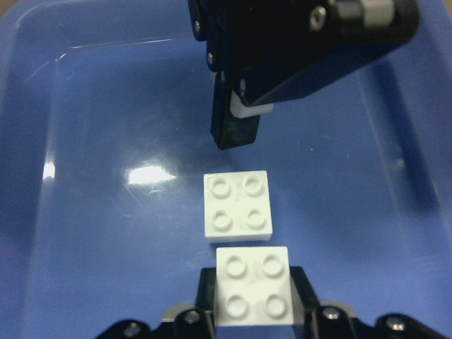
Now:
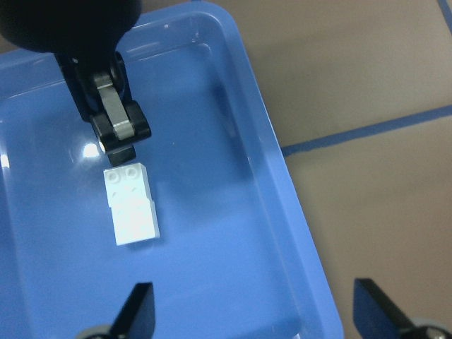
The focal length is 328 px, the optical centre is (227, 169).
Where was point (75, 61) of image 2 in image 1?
moved
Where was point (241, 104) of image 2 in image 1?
[440, 108]
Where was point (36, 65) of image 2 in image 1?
[134, 9]
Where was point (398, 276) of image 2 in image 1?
out of view
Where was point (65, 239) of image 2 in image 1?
[113, 271]
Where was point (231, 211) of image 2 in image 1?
[404, 284]
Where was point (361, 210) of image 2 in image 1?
out of view
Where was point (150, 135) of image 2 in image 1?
moved
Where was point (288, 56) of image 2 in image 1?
out of view
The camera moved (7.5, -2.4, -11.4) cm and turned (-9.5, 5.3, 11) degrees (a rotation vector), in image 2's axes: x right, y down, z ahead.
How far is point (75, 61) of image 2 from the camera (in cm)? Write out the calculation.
Same point in image 1: it moved, so can't triangulate
Depth by eye ≈ 17.2 cm
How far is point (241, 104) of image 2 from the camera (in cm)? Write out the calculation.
Same point in image 1: (440, 108)
Lens distortion: small
Corrected for the turn = (440, 108) rotated by (9.5, -5.3, -11) degrees = (389, 17)
Disparity in x = 389 − 241 = 148 px
Pixels from centre = 389 − 227 = 162 px
Depth = (focal length × move right − pixels from centre × move ahead) / disparity = (328 × 7.5 − 162 × (-11.4)) / 148 = (2460 − (-1846.8)) / 148 = 4306.8 / 148 = 29.1 cm
